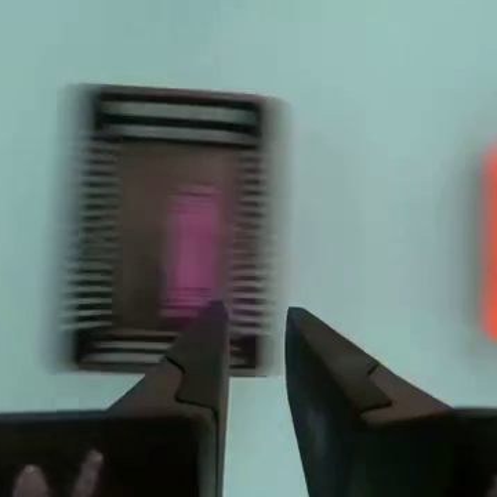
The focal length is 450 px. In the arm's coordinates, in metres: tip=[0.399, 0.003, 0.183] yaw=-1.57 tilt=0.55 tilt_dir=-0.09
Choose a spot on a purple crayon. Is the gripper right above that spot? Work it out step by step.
Purple crayon: pixel (189, 258)
Going straight down, the gripper lands at: (218, 331)
Gap right in the image ≈ -0.019 m
Gap up in the image ≈ 0.043 m
Image right, in the arm's axes = (cos(yaw), sin(yaw)) = (cos(-1.57), sin(-1.57)) = (0.001, -1.000)
Image up, in the arm's axes = (-sin(yaw), cos(yaw)) = (1.000, 0.001)
Move = gap right × image right + gap up × image up = -0.019 × (0.001, -1.000) + 0.043 × (1.000, 0.001) = (0.043, 0.019) m
Target = tip + move = (0.399, 0.003) + (0.043, 0.019) = (0.442, 0.022) m
Length of the move = √(0.043² + 0.019²) = 0.047 m
Lined up (within 0.02 m)? 0.047 ≥ 0.02, so no
